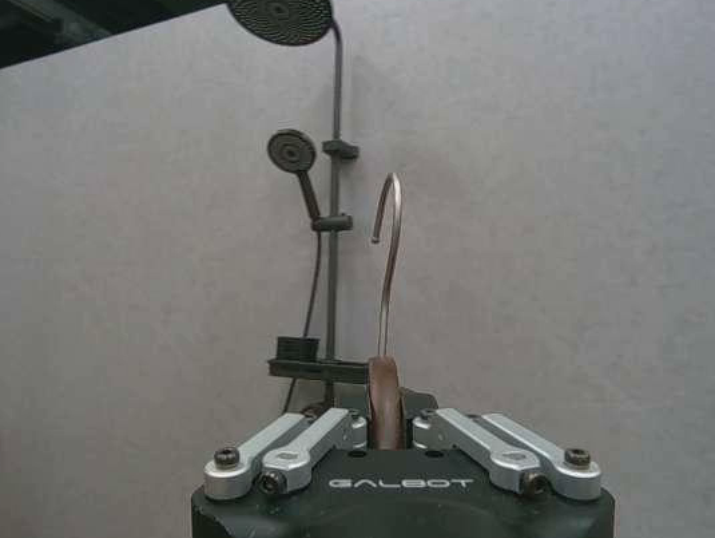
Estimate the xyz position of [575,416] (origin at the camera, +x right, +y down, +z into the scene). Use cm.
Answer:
(46.7, 31.7, 111.0)

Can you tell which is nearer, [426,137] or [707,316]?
[707,316]

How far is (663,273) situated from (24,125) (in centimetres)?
219.9

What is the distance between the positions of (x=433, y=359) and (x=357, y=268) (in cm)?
30.4

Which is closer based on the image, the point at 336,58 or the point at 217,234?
the point at 336,58

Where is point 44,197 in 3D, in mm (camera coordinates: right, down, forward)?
(-1156, -264, 1930)

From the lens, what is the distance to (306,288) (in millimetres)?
1420

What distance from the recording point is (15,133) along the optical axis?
203.2cm

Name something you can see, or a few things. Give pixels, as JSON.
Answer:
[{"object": "brown wooden hanger", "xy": [384, 390]}]

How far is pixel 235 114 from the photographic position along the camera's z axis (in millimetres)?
1567

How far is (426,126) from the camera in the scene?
1.30 m

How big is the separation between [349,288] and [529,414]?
1.745 ft

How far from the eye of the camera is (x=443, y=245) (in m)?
1.27

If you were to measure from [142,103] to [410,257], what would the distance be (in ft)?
3.57

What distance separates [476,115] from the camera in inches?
49.37

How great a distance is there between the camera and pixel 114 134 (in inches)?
70.54

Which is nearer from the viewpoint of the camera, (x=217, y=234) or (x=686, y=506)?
(x=686, y=506)

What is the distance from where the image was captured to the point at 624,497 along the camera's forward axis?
1037 mm
